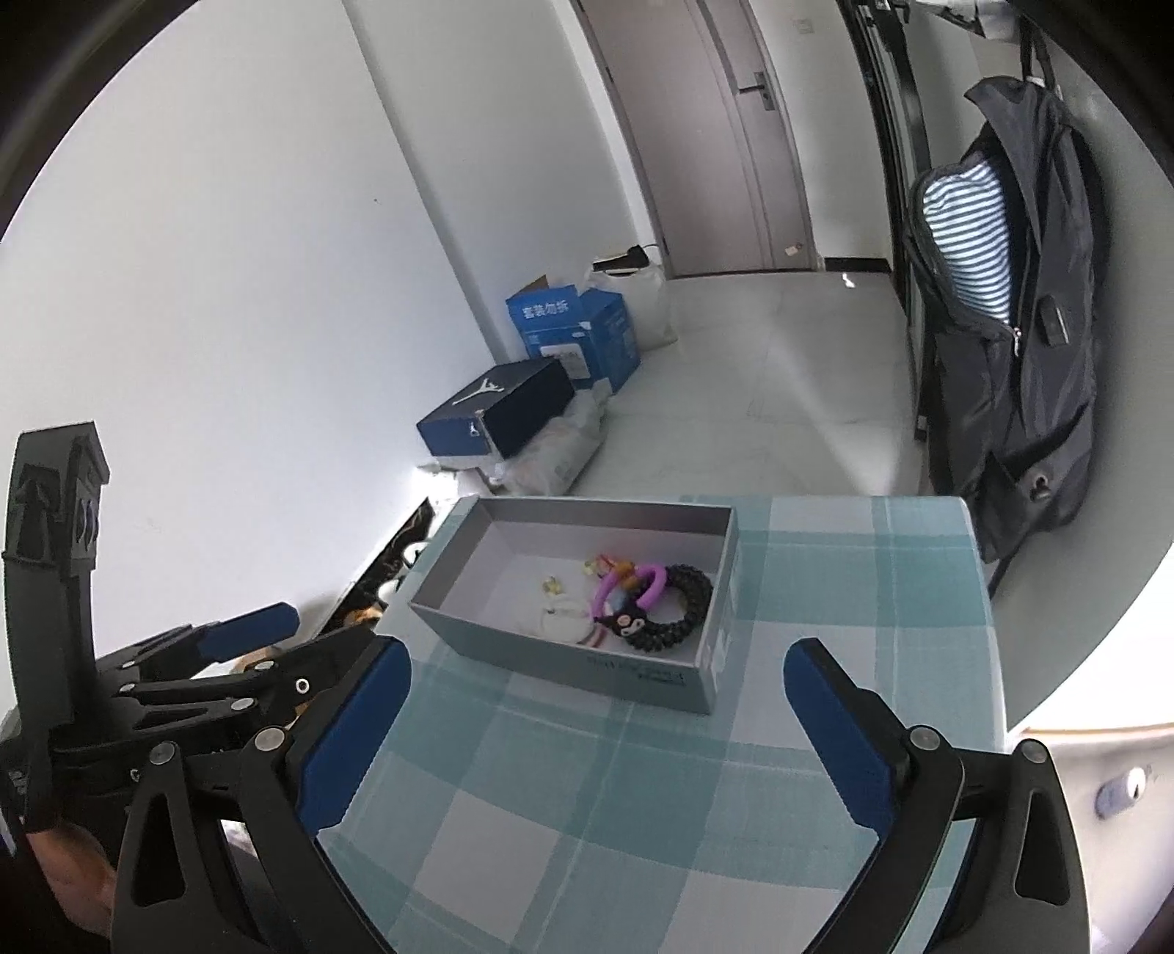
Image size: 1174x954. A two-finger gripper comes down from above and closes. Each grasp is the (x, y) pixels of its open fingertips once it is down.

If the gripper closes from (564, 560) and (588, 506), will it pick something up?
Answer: Yes

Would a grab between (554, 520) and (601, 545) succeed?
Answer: No

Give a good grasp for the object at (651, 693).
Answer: [[599, 595], [626, 719]]

